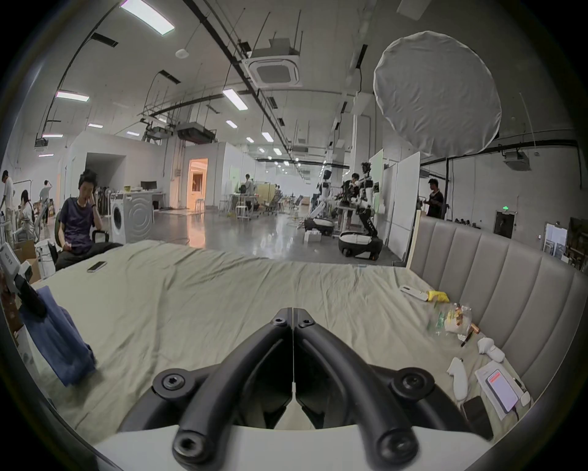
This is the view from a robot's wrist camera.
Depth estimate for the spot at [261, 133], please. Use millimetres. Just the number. 6856
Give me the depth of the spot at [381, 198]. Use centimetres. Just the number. 357.6
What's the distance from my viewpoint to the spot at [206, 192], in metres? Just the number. 6.660
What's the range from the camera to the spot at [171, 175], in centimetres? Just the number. 588.0
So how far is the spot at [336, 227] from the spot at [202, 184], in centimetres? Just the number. 593.6
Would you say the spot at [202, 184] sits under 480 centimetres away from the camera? no
